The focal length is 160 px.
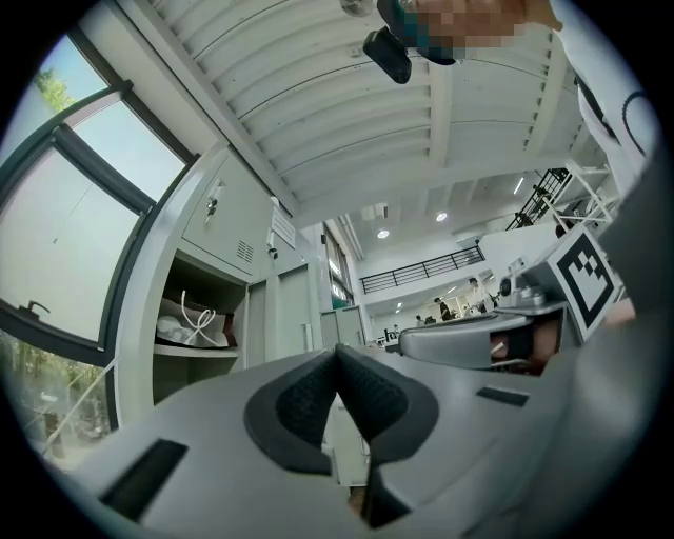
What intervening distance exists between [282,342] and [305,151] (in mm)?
1754

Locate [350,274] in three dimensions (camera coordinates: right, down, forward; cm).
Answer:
(61.9, 32.9, 641.9)

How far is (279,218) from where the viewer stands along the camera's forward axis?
2.562ft

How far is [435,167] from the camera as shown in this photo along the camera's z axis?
1.538m

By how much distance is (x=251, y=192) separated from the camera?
58.5 centimetres

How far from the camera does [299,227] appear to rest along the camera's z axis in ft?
6.838

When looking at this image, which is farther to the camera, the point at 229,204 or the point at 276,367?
the point at 229,204

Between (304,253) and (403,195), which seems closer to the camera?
(304,253)

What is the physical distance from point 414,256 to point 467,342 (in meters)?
7.384

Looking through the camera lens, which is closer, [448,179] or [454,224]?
[448,179]

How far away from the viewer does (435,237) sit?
6.525 meters

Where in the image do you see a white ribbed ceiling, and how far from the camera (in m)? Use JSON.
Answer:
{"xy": [348, 126], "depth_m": 1.242}

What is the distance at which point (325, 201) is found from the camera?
6.225 feet

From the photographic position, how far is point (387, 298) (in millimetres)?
6492

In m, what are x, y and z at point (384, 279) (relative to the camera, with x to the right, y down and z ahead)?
(2.196, 0.588, 6.792)

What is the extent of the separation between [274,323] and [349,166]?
72.45 inches

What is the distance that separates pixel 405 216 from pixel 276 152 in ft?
18.496

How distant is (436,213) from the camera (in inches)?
226.87
